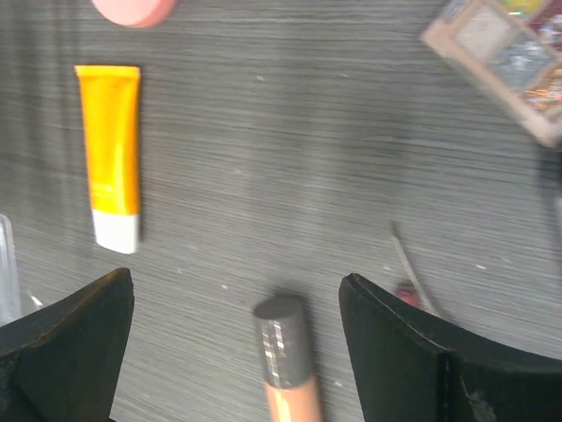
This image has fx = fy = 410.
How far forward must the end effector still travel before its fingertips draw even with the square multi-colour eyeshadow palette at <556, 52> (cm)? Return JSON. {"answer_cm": 7.5}
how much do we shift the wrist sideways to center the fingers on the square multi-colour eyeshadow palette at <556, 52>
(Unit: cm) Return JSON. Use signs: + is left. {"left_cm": -12.7}
